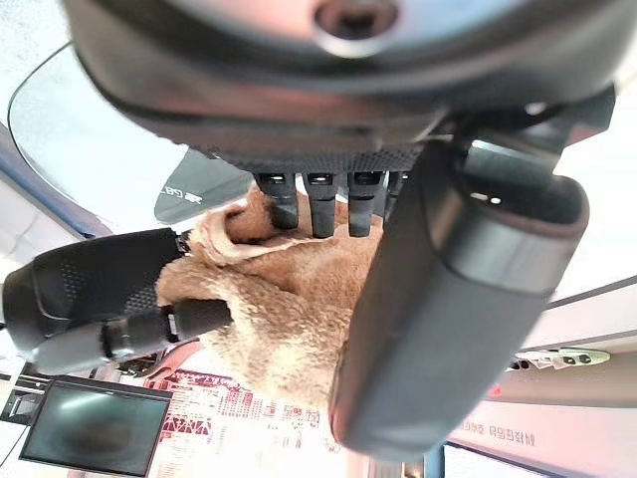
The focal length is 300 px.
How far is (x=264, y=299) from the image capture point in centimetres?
16.2

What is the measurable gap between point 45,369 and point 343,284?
210mm

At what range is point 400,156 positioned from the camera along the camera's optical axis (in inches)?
2.97

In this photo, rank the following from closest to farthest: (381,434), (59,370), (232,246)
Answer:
(381,434) < (232,246) < (59,370)

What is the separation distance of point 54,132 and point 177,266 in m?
0.394

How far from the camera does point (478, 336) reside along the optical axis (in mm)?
65

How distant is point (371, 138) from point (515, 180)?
2.8cm

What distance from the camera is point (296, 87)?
0.049 meters

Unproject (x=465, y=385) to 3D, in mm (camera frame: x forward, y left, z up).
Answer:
(75, -32, -33)

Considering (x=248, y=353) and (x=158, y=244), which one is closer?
(x=248, y=353)

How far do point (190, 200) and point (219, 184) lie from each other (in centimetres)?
8.9

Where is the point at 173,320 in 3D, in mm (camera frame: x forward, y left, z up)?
(172, 92, -40)

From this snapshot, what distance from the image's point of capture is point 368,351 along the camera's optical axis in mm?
83

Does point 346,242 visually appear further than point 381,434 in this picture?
Yes

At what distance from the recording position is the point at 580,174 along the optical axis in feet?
1.013

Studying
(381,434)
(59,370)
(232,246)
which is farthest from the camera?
(59,370)

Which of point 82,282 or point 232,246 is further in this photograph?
point 82,282

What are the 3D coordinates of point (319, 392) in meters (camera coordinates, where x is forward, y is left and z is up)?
(0.161, 0.008, -0.076)

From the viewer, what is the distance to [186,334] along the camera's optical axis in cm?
17.0

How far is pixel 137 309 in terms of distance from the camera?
8.98 inches

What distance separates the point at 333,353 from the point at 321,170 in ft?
0.345

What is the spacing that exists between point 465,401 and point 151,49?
0.099 metres

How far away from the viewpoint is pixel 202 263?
0.171m
